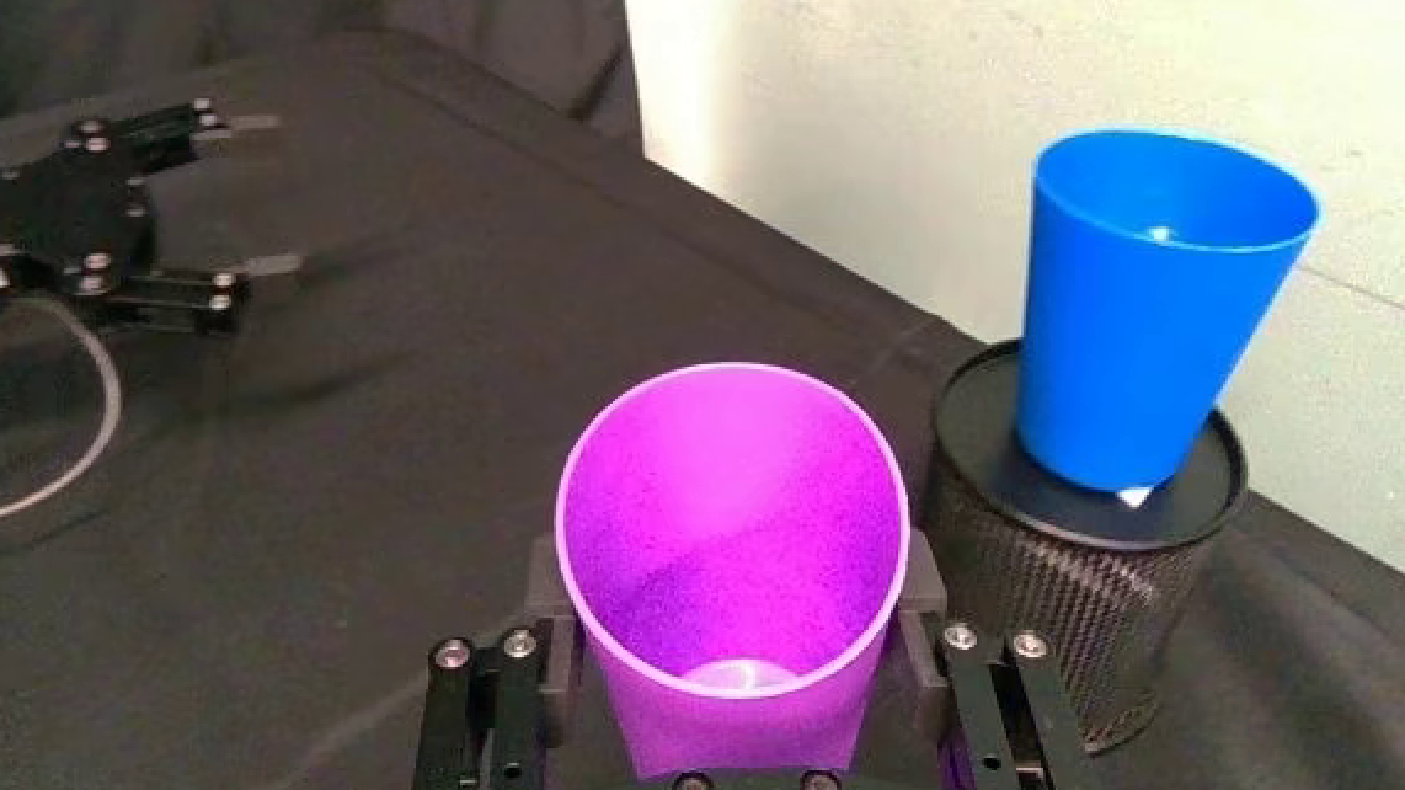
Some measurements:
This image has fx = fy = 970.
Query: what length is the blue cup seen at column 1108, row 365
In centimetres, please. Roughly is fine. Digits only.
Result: 10
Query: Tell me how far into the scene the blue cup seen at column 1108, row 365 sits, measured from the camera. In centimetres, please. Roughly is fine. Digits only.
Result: 23
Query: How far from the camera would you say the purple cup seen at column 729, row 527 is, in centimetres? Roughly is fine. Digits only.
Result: 18
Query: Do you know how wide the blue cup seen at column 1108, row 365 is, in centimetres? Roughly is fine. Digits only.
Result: 5
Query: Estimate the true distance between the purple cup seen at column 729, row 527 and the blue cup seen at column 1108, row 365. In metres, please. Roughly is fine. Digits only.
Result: 0.11
